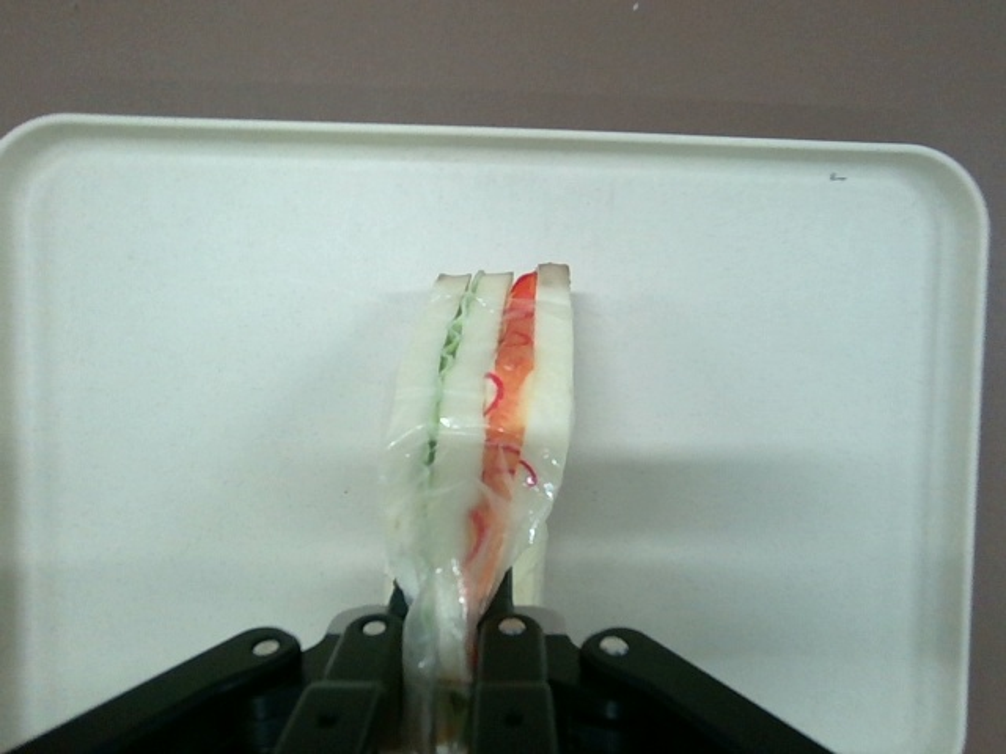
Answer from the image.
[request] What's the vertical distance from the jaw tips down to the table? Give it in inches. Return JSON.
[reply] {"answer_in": 3.0}
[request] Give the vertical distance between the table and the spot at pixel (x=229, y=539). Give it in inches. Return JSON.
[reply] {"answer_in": 0.0}
